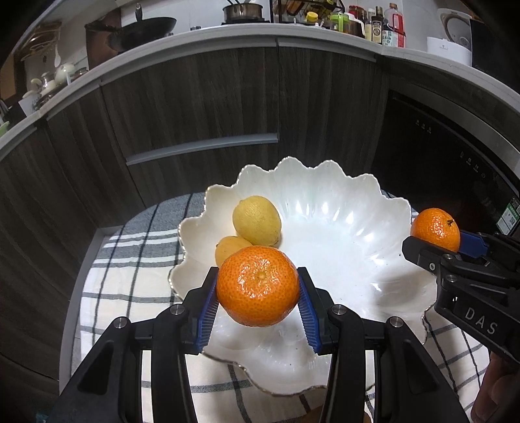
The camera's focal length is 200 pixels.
the depth move for the checked cloth located at (127, 279) to reach the mandarin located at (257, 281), relative to the camera, is closer
Pushing the mandarin to the white scalloped bowl located at (342, 229) moves it, in depth from the camera, farther
Horizontal move in the image needed to bring the white scalloped bowl located at (342, 229) to the mandarin: left.
For the mandarin to get to the checked cloth located at (127, 279), it must be dragged across the image to the left.
